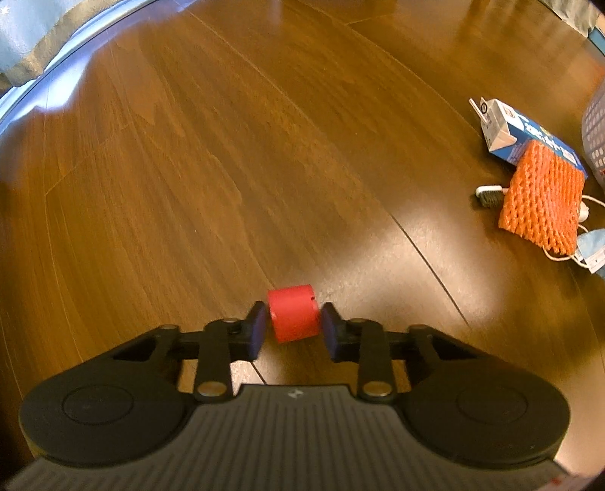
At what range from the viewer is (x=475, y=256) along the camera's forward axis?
189 mm

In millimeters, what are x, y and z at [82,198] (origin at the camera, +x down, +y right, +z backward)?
(-41, -203, -206)

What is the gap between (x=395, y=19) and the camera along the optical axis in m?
0.280

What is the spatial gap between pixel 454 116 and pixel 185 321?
296 mm

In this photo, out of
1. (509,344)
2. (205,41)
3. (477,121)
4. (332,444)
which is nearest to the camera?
(332,444)

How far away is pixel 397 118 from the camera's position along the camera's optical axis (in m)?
0.224

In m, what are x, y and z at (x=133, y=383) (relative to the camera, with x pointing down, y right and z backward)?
(0.035, -0.041, -0.055)

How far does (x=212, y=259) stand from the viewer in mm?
190

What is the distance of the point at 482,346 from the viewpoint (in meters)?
0.169

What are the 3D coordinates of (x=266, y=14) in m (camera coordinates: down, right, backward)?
(-0.300, -0.042, -0.280)

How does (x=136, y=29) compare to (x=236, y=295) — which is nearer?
(x=236, y=295)

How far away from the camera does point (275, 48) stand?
25.6cm

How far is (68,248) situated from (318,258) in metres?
0.223

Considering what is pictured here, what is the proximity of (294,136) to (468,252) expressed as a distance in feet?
0.549

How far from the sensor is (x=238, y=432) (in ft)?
0.153

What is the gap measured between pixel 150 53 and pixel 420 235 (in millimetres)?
377

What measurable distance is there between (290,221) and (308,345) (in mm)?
86

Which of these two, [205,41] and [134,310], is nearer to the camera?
[134,310]

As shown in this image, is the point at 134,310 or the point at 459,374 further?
the point at 134,310

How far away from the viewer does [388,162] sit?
0.211 metres

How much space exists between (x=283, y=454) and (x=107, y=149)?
0.289m

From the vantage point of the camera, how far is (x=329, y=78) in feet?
0.784

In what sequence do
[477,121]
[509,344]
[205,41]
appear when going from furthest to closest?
1. [205,41]
2. [477,121]
3. [509,344]
